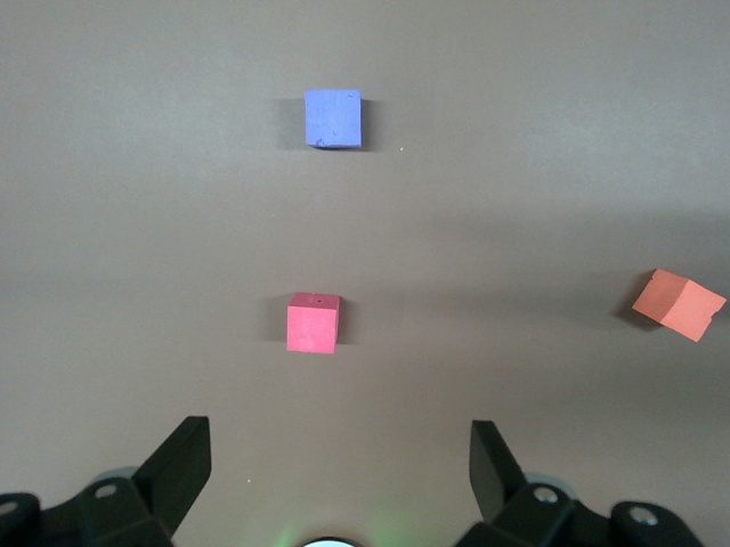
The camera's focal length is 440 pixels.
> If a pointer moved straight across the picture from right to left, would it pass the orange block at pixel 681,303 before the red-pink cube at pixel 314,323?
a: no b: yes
b
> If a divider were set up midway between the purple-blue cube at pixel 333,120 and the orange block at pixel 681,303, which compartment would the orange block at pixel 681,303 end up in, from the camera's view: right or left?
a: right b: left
a
